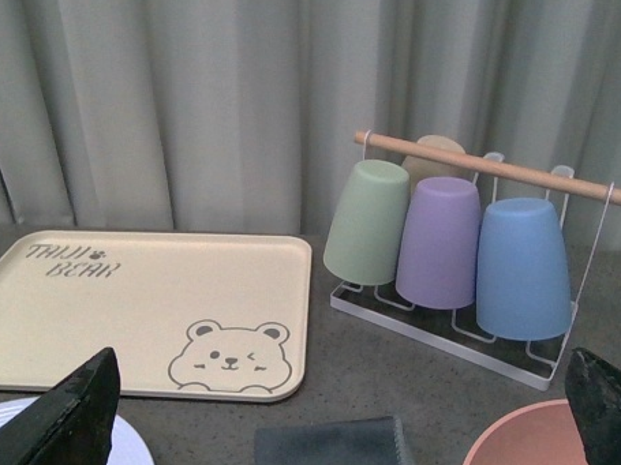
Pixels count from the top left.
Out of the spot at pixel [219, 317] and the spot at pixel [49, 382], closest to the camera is the spot at pixel [49, 382].
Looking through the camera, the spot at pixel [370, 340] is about 55.9 cm away.
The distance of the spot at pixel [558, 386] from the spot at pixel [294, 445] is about 25.3 cm.
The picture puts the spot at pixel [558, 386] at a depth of 50.3 cm.
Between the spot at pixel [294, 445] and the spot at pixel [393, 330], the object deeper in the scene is the spot at pixel [393, 330].
